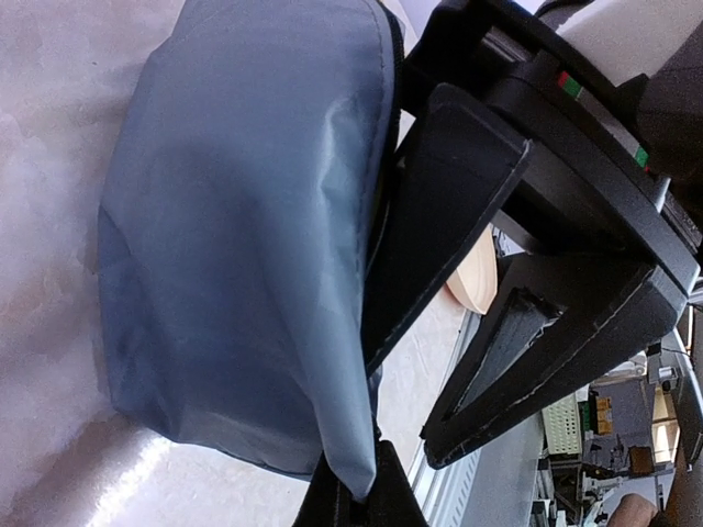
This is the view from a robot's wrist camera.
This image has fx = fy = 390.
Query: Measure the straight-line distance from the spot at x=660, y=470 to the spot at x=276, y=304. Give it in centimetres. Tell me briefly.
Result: Between the spot at x=660, y=470 and the spot at x=276, y=304, the distance is 411.2 centimetres.
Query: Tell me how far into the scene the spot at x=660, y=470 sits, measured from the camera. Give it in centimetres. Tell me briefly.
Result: Seen from the camera, the spot at x=660, y=470 lies at a depth of 239.3 centimetres.
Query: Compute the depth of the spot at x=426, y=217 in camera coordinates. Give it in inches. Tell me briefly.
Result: From where the picture was taken, the spot at x=426, y=217 is about 2.8 inches away.
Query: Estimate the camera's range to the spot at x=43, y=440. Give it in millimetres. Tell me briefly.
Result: The depth of the spot at x=43, y=440 is 86 millimetres.
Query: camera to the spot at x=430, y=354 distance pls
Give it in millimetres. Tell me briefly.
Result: The spot at x=430, y=354 lies at roughly 336 millimetres from the camera.
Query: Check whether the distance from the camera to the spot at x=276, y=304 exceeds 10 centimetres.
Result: nope
